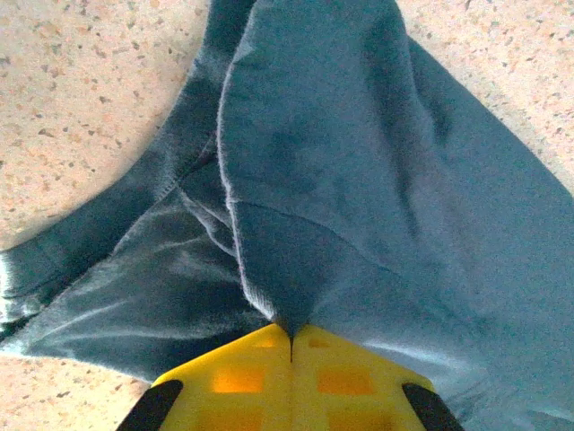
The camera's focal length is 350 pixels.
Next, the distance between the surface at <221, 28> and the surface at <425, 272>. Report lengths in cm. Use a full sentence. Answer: The surface at <425, 272> lies at a distance from the surface at <221, 28> of about 15.1cm.
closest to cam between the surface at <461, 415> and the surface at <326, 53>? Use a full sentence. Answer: Between the surface at <461, 415> and the surface at <326, 53>, the one closer to the camera is the surface at <326, 53>.
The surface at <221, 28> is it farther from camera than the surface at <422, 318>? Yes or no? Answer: No
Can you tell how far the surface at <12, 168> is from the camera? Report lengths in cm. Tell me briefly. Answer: The depth of the surface at <12, 168> is 13.6cm.
